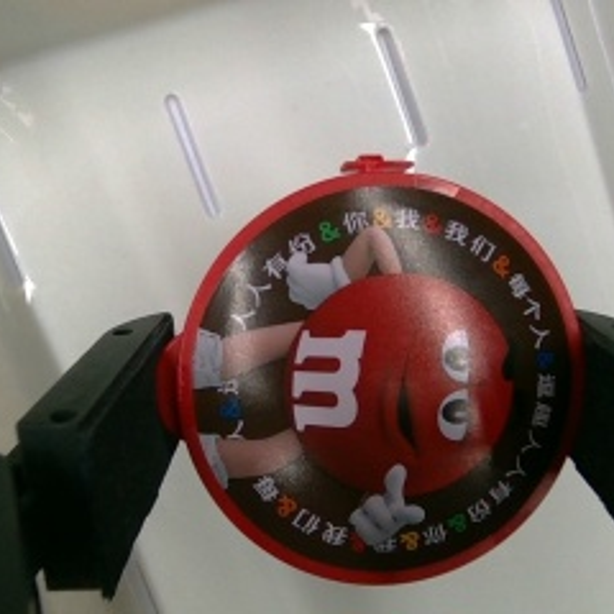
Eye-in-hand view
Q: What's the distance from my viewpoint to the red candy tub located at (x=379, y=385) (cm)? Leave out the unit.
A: 7.5
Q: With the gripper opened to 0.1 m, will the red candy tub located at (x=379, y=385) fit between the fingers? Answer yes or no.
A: yes
